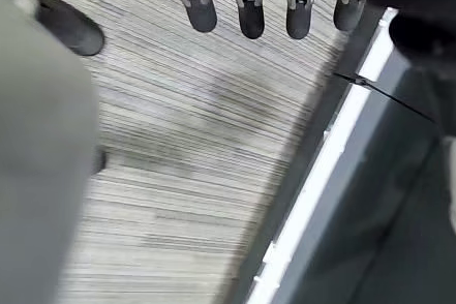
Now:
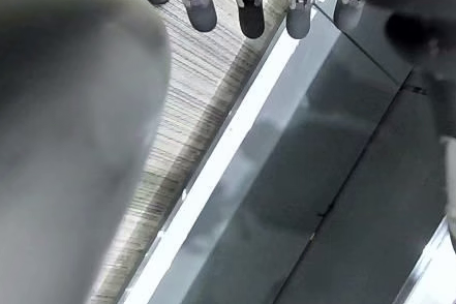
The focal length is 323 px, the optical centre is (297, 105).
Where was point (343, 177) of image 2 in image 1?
[397, 209]
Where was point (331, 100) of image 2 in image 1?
[385, 152]
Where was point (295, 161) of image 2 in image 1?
[357, 205]
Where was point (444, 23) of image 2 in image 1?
on the gripper
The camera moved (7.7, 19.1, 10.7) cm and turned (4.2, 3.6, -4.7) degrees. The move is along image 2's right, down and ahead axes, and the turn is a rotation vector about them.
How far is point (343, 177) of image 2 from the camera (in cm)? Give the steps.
Same point in image 1: (397, 209)
Lens distortion: small
Without the rotation = (397, 209) rotated by (-4.2, -3.6, 4.7) degrees = (368, 241)
Parallax in y = 241 − 177 = 64 px
Pixels from centre = 241 − 105 = 136 px
Depth = (focal length × move down − pixels from centre × move ahead) / parallax = (323 × 19.1 − 136 × 10.7) / 64 = (6169.3 − 1455.2) / 64 = 4714.1 / 64 = 73.7 cm
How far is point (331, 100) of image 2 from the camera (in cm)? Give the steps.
Same point in image 1: (385, 152)
Lens distortion: small
Without the rotation = (385, 152) rotated by (-4.2, -3.6, 4.7) degrees = (360, 182)
Parallax in y = 182 − 100 = 82 px
Pixels from centre = 182 − 105 = 77 px
Depth = (focal length × move down − pixels from centre × move ahead) / parallax = (323 × 19.1 − 77 × 10.7) / 82 = (6169.3 − 823.9) / 82 = 5345.4 / 82 = 65.2 cm
